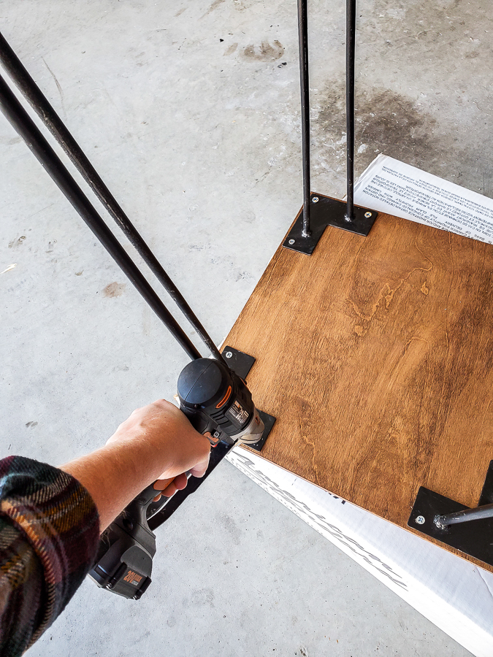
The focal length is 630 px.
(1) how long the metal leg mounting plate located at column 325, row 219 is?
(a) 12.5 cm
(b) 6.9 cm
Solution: (a)
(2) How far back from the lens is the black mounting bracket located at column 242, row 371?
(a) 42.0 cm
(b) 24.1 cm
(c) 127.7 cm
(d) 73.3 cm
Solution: (d)
